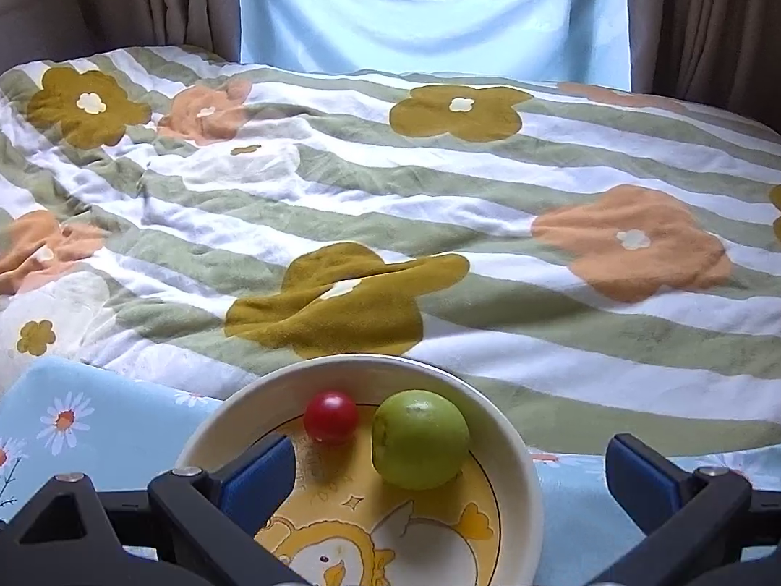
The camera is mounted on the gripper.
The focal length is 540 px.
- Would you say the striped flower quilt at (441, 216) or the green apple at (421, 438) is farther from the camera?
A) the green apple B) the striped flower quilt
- B
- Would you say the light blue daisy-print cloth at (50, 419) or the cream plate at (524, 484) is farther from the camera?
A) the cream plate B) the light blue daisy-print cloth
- B
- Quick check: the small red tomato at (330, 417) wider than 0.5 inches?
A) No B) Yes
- B
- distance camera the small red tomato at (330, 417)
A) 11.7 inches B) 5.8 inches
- A
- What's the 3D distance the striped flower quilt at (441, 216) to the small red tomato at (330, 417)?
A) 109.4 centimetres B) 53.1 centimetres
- B
